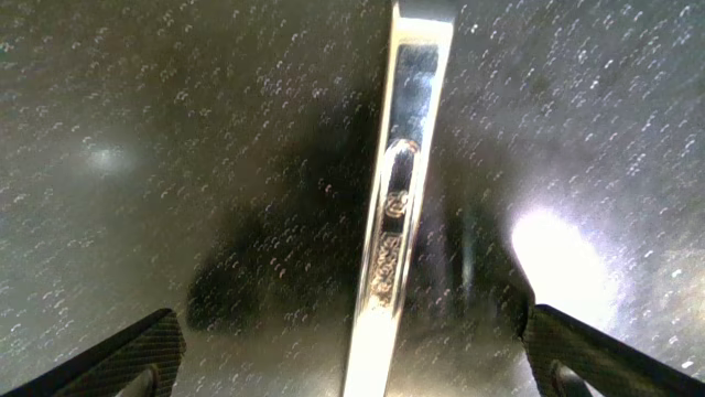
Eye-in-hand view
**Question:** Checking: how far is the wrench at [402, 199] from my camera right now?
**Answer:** approx. 9.4 cm

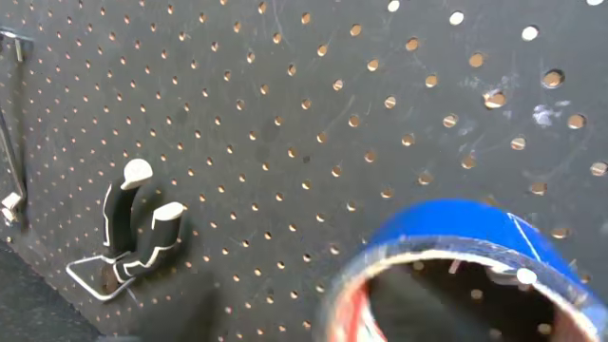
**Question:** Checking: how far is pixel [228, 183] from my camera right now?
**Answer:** approx. 19.3 cm

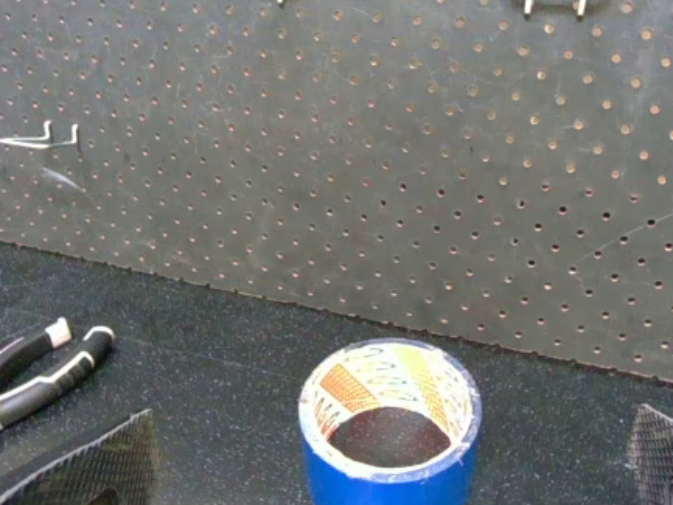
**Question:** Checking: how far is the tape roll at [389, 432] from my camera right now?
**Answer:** approx. 28.8 cm

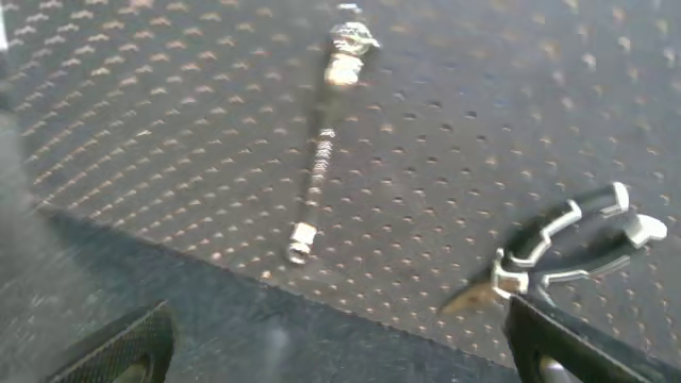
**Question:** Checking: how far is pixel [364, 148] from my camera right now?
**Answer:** approx. 26.3 cm

